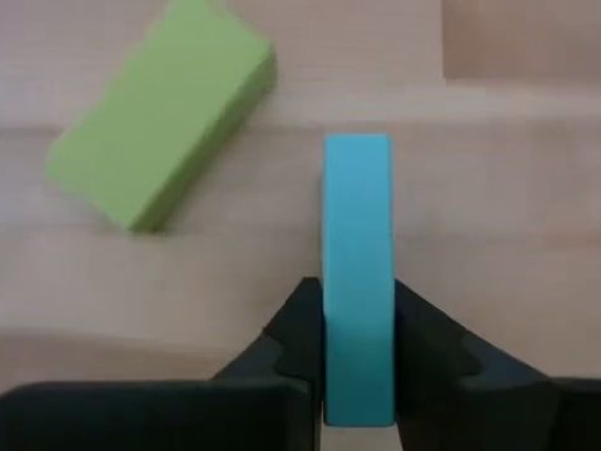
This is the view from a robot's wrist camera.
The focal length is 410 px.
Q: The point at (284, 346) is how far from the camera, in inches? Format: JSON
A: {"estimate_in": 2.7}
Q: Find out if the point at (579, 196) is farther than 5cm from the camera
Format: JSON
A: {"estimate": true}
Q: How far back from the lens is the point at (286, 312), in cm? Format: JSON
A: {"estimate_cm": 8.3}
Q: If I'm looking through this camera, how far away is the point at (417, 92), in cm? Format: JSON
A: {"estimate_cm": 12.0}
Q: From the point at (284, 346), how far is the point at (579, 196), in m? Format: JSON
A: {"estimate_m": 0.106}
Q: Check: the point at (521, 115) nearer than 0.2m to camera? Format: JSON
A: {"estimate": true}
